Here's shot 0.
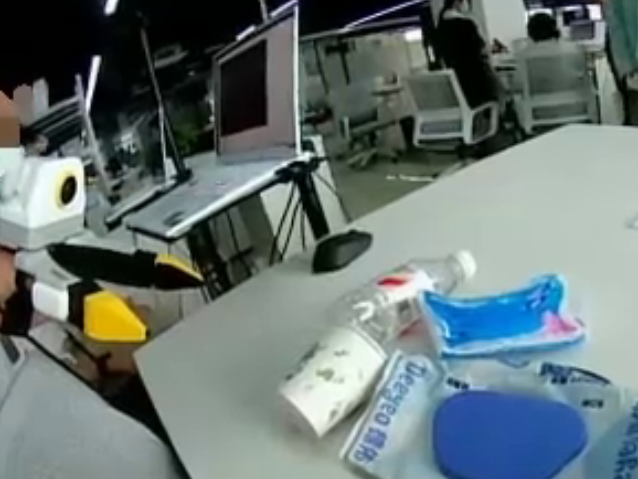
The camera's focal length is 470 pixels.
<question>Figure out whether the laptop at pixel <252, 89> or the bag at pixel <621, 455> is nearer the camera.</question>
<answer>bag</answer>
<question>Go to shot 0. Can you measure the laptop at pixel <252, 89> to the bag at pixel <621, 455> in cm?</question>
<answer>79.5</answer>
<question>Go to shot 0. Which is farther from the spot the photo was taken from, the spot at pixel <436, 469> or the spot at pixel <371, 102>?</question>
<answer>spot at pixel <371, 102></answer>
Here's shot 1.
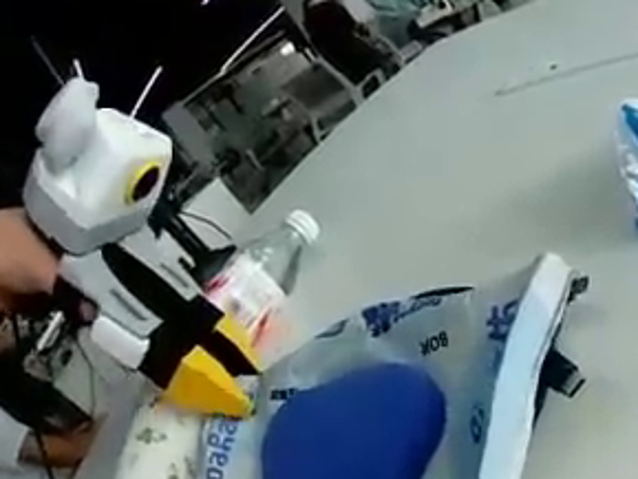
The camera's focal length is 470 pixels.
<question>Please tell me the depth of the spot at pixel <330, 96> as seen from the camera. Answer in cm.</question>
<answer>312.2</answer>
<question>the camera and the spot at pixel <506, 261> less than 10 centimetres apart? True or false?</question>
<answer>false</answer>
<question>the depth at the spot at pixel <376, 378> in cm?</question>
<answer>17.6</answer>
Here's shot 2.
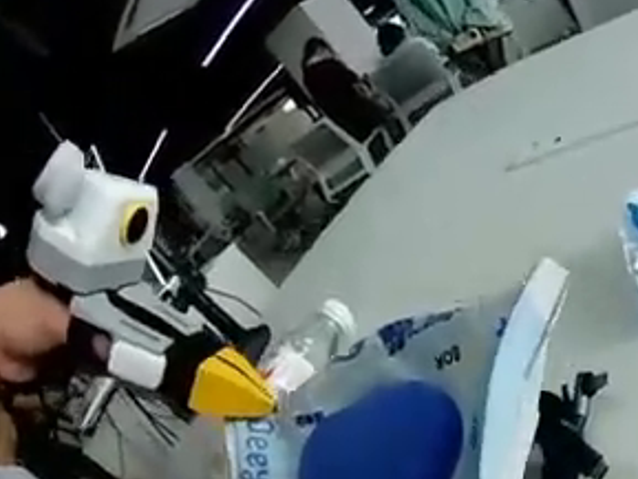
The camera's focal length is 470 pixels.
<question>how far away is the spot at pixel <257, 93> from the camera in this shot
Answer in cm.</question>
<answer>575.8</answer>
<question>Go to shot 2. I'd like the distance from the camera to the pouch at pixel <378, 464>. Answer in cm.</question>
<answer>15.9</answer>
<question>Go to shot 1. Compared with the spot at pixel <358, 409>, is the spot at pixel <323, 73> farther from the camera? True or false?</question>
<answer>true</answer>
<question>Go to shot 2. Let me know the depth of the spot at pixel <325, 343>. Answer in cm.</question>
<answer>40.1</answer>
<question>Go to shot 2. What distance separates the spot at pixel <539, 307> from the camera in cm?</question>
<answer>12.1</answer>
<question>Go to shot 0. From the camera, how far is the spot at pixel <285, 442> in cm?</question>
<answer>36.9</answer>
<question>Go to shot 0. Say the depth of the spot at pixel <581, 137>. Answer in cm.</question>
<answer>97.4</answer>
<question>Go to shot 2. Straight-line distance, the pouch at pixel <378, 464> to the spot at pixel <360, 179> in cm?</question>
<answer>308.9</answer>
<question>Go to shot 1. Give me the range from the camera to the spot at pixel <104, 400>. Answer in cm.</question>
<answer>171.7</answer>
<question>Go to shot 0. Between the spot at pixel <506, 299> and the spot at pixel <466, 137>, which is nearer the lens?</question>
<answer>spot at pixel <506, 299></answer>
